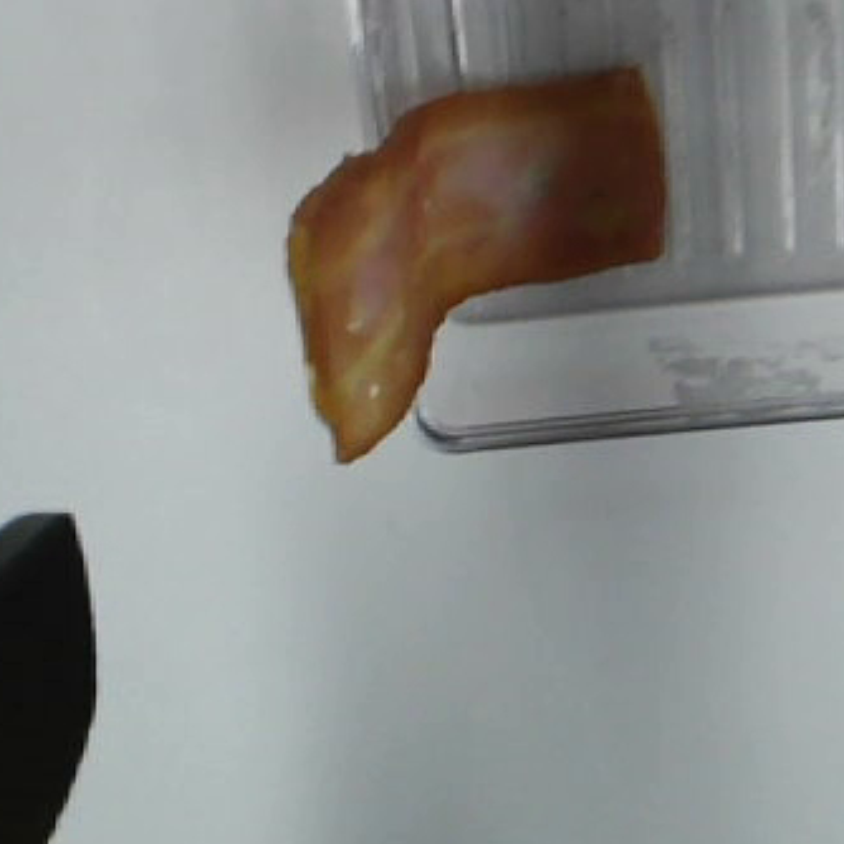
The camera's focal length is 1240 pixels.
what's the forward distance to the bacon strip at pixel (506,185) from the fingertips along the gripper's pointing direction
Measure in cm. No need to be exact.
Approx. 14cm.
